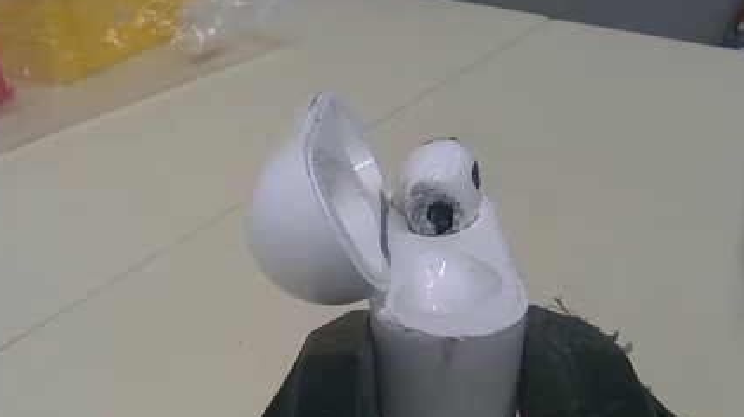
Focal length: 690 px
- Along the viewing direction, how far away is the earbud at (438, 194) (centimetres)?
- 8.9 centimetres.
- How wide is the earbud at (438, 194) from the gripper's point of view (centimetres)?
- 1.1 centimetres.
